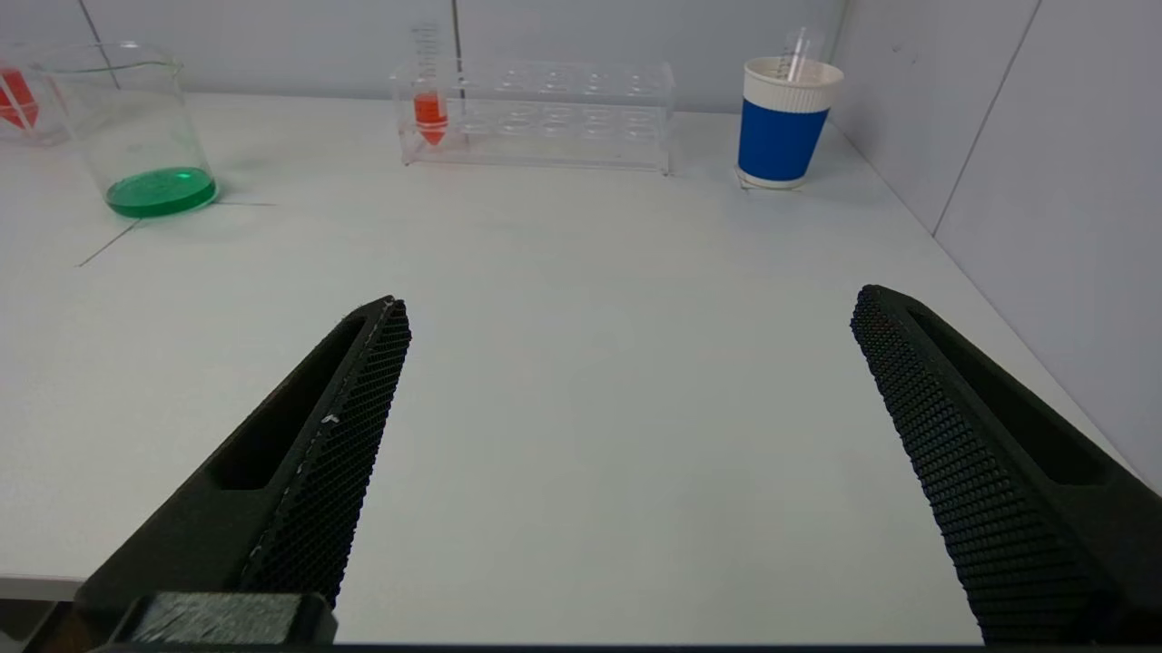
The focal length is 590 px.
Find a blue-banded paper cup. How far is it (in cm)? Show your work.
Pixel: (784, 105)
Endpoints: (742, 120), (822, 125)
Apparent size = sqrt((822 - 742)^2 + (125 - 120)^2) = 80 px
True size: about 6.3 cm
Depth = focal length * true size / apparent size = 590 * 6.3 / 80 = 46.5 cm
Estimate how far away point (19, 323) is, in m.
0.334
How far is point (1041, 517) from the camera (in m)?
0.072
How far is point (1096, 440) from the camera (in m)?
0.294
